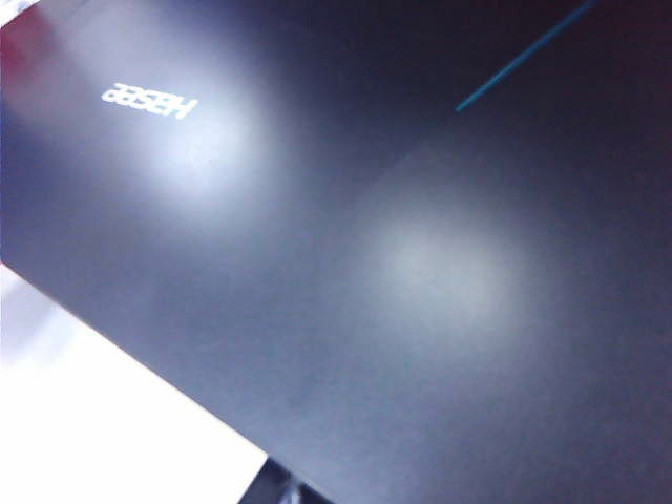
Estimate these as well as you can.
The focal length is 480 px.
Please report the distance between the lens and the spot at (104,477). 18.9 cm, roughly.
Depth to the spot at (294,475), please. It's 7.9 cm away.
Could you check if the spot at (298,477) is closer to the camera than 5 cm? (yes/no) no
What is the direct line distance between the spot at (298,477) and the spot at (104,477)? I'd say 15.0 cm.
